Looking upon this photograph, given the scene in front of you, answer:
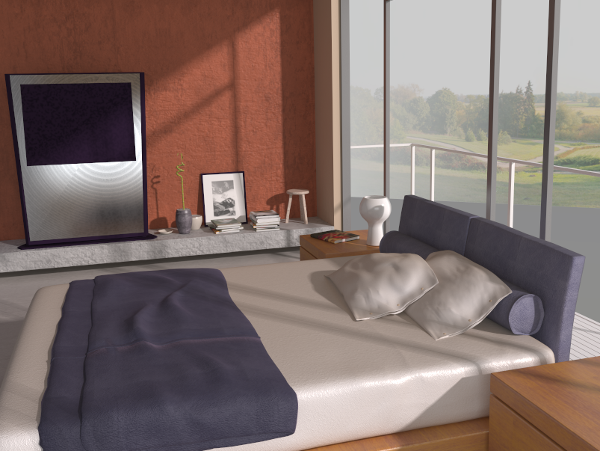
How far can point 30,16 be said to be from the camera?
6165 millimetres

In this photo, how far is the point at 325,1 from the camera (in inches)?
257

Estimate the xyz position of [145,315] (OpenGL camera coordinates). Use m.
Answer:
(-0.73, -0.43, -3.15)

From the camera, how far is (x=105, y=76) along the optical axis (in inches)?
240

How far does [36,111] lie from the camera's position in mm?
5958

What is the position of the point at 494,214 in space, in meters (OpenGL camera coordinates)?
(1.22, 0.07, -4.17)

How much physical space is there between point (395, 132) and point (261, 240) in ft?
58.2

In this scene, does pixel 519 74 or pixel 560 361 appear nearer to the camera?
pixel 560 361

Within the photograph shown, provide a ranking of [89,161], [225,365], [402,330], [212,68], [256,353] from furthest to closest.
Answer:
1. [212,68]
2. [89,161]
3. [402,330]
4. [256,353]
5. [225,365]

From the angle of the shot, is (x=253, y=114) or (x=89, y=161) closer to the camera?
(x=89, y=161)

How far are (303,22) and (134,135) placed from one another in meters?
2.16

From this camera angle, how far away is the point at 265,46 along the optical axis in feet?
22.4

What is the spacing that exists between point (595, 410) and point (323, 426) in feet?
3.14

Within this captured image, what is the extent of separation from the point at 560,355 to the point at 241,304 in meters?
1.55

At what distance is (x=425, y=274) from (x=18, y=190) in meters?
4.63

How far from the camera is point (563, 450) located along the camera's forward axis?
7.21 ft

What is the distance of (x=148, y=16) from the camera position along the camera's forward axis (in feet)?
21.2

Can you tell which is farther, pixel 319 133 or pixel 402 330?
pixel 319 133

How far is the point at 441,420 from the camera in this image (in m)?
2.68

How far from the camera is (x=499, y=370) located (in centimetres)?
271

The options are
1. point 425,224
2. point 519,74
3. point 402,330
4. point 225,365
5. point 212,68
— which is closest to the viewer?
point 225,365

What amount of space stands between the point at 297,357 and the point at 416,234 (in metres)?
1.66

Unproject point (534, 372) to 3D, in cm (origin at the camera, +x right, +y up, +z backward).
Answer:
(91, -57, -258)
